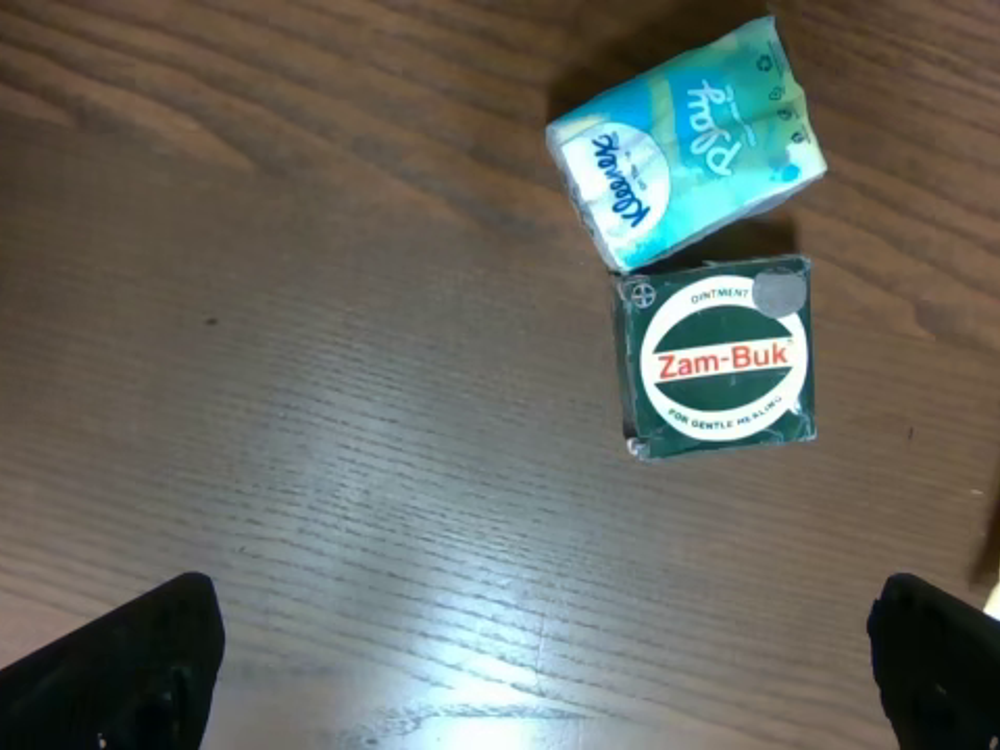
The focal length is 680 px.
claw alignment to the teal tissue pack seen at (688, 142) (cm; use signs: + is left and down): (-4, -5)
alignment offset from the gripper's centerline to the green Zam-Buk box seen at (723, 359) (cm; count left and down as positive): (-6, 2)
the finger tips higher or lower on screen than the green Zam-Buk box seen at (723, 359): lower
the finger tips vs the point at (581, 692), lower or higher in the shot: higher
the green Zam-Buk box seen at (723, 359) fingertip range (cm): 15
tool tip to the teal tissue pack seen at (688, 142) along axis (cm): 14
